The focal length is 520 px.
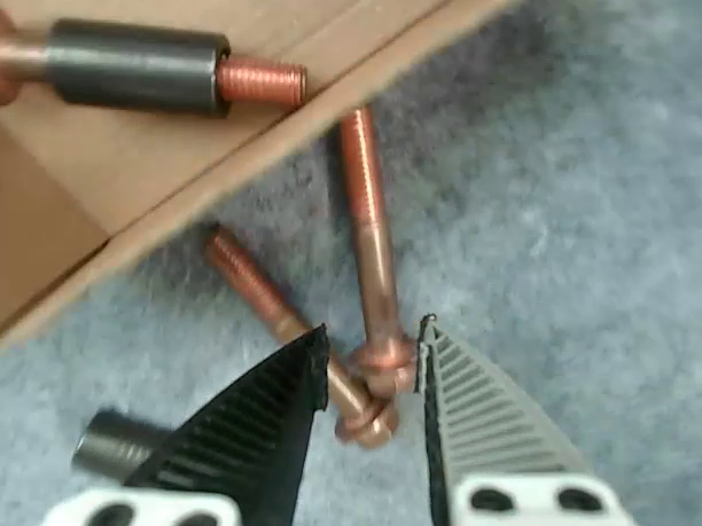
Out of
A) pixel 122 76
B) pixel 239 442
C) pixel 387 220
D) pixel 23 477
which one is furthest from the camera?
pixel 23 477

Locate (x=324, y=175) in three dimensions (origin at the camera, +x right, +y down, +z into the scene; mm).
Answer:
(-7, -23, 135)

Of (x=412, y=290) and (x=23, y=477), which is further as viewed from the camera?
(x=23, y=477)

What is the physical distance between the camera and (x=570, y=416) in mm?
158

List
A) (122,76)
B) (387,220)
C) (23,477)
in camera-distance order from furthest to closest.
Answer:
(23,477) → (387,220) → (122,76)

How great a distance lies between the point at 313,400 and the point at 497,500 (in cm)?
4.9

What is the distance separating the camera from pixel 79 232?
5.17 inches

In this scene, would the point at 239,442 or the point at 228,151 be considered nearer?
the point at 239,442

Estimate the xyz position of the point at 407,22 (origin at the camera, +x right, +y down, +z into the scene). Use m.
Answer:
(0.013, -0.054, 0.118)

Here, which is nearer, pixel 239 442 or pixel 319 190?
pixel 239 442

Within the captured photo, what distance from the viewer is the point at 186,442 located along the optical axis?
0.088 meters

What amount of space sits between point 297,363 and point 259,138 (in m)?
0.055

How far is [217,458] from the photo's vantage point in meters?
0.086

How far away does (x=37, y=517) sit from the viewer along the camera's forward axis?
0.630ft

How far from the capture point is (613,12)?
0.116m

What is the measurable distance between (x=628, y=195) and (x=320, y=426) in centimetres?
11.2

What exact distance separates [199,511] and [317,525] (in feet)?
0.418

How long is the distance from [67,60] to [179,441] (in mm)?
83

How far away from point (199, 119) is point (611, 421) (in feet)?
0.482

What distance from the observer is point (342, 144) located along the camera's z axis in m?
0.127

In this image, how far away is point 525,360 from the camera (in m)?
0.152

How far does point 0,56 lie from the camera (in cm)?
11.5

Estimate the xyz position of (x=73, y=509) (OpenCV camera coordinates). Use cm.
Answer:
(-3.7, 3.3, 7.0)
